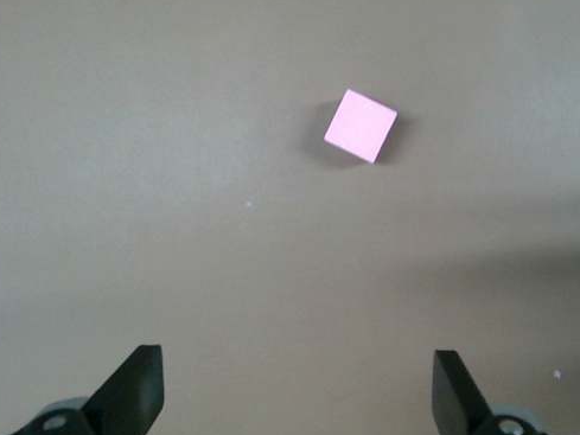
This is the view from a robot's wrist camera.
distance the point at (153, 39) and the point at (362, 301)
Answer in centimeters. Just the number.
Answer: 41.4
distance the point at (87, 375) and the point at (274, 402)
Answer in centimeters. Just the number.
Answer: 24.8
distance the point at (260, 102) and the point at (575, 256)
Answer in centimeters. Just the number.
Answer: 42.9
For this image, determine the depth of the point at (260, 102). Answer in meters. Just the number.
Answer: 0.562
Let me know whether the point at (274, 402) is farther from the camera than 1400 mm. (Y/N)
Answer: N.
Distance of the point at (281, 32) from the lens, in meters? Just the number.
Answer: 0.551
